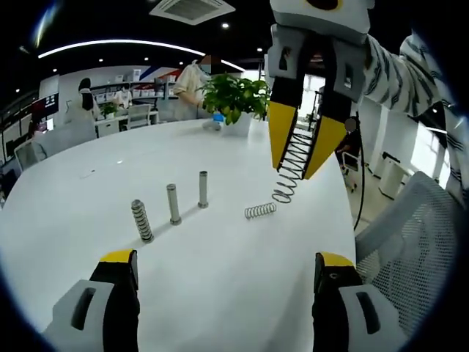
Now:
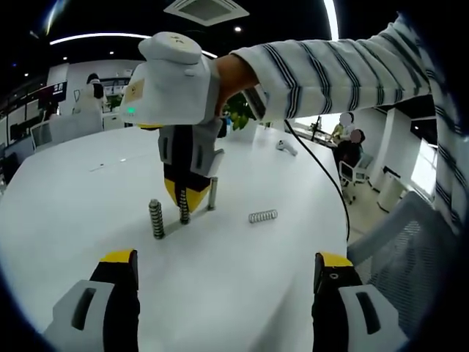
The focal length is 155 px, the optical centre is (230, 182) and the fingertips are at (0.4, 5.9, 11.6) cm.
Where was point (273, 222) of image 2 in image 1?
[271, 216]
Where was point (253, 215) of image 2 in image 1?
[250, 209]
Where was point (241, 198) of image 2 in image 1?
[236, 193]
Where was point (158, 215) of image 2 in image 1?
[143, 217]
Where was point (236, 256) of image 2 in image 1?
[231, 255]
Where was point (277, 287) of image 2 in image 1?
[280, 283]
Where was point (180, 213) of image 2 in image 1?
[170, 212]
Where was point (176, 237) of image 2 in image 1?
[167, 237]
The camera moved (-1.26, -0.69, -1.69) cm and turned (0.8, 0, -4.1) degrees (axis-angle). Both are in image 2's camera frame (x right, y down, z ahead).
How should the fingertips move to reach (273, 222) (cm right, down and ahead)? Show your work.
Match in image 1: (271, 216)
Lens distortion: small
Corrected for the turn = (271, 216) rotated by (-0.8, 0, 4.1) degrees = (269, 221)
Parallax in x = 269 − 273 = -4 px, too small to triangulate
Depth by eye ≈ 25.9 cm
Right of the camera ≈ 7.5 cm
Down from the camera ≈ 6.9 cm
Offset = (right, down, depth) − fingertips = (7.5, 6.9, 25.9) − (0.4, 5.9, 11.6) = (7.1, 1.0, 14.3) cm
Between the fingers? no
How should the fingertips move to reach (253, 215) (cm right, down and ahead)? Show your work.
Match in image 1: (250, 209)
Lens distortion: small
Corrected for the turn = (250, 209) rotated by (-0.8, 0, 4.1) degrees = (248, 213)
Parallax in x = 248 − 253 = -5 px, too small to triangulate
Depth by eye ≈ 25.3 cm
Right of the camera = (x − centre x) × depth ÷ focal length = (253 − 230) × 25.3 ÷ 155 = 3.8 cm
Down from the camera = (y − centre y) × depth ÷ focal length = (215 − 182) × 25.3 ÷ 155 = 5.4 cm
Offset = (right, down, depth) − fingertips = (3.8, 5.4, 25.3) − (0.4, 5.9, 11.6) = (3.4, -0.5, 13.7) cm
Between the fingers? no
